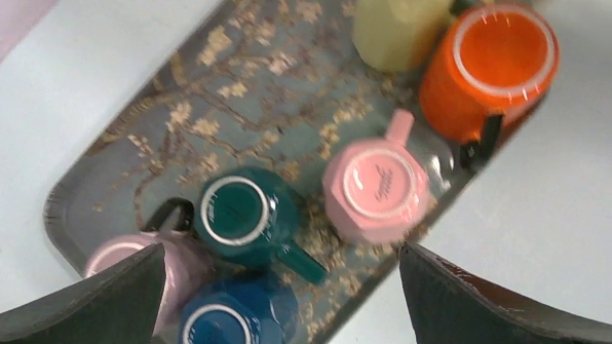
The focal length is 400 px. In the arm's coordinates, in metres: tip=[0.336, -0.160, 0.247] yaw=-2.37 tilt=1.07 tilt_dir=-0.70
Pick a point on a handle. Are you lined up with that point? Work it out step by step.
Handle: pixel (291, 255)
Going straight down, the gripper lands at: (329, 265)
Gap right in the picture: about -0.023 m
Gap up in the picture: about 0.007 m
Picture right, in the arm's axes = (cos(yaw), sin(yaw)) = (cos(-2.37), sin(-2.37)) = (-0.717, -0.697)
Picture up, in the arm's axes = (-sin(yaw), cos(yaw)) = (0.697, -0.717)
Move = gap right * picture right + gap up * picture up = -0.023 * (-0.717, -0.697) + 0.007 * (0.697, -0.717) = (0.021, 0.011) m
Target = tip + move = (0.336, -0.160) + (0.021, 0.011) = (0.357, -0.149) m
Distance to move = sqrt(0.021^2 + 0.011^2) = 0.024 m
Lined up (within 0.02 m)? 0.024 >= 0.02, so no
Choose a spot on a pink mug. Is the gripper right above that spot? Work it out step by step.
Pink mug: pixel (376, 185)
Going straight down, the gripper lands at: (329, 265)
Gap right in the picture: about 0.041 m
Gap up in the picture: about 0.051 m
Picture right, in the arm's axes = (cos(yaw), sin(yaw)) = (cos(-2.37), sin(-2.37)) = (-0.717, -0.697)
Picture up, in the arm's axes = (-sin(yaw), cos(yaw)) = (0.697, -0.717)
Move = gap right * picture right + gap up * picture up = 0.041 * (-0.717, -0.697) + 0.051 * (0.697, -0.717) = (0.006, -0.065) m
Target = tip + move = (0.336, -0.160) + (0.006, -0.065) = (0.342, -0.225) m
Distance to move = sqrt(0.006^2 + (-0.065)^2) = 0.065 m
Lined up (within 0.02 m)? 0.065 >= 0.02, so no
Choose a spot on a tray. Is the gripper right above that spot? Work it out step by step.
Tray: pixel (270, 88)
Going straight down, the gripper lands at: (329, 265)
Gap right in the picture: about -0.054 m
Gap up in the picture: about 0.177 m
Picture right, in the arm's axes = (cos(yaw), sin(yaw)) = (cos(-2.37), sin(-2.37)) = (-0.717, -0.697)
Picture up, in the arm's axes = (-sin(yaw), cos(yaw)) = (0.697, -0.717)
Move = gap right * picture right + gap up * picture up = -0.054 * (-0.717, -0.697) + 0.177 * (0.697, -0.717) = (0.162, -0.089) m
Target = tip + move = (0.336, -0.160) + (0.162, -0.089) = (0.498, -0.249) m
Distance to move = sqrt(0.162^2 + (-0.089)^2) = 0.185 m
Lined up (within 0.02 m)? 0.185 >= 0.02, so no
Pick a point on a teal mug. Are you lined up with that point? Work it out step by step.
Teal mug: pixel (250, 216)
Going straight down, the gripper lands at: (329, 265)
Gap right in the picture: about -0.044 m
Gap up in the picture: about 0.032 m
Picture right, in the arm's axes = (cos(yaw), sin(yaw)) = (cos(-2.37), sin(-2.37)) = (-0.717, -0.697)
Picture up, in the arm's axes = (-sin(yaw), cos(yaw)) = (0.697, -0.717)
Move = gap right * picture right + gap up * picture up = -0.044 * (-0.717, -0.697) + 0.032 * (0.697, -0.717) = (0.054, 0.008) m
Target = tip + move = (0.336, -0.160) + (0.054, 0.008) = (0.390, -0.152) m
Distance to move = sqrt(0.054^2 + 0.008^2) = 0.055 m
Lined up (within 0.02 m)? 0.055 >= 0.02, so no
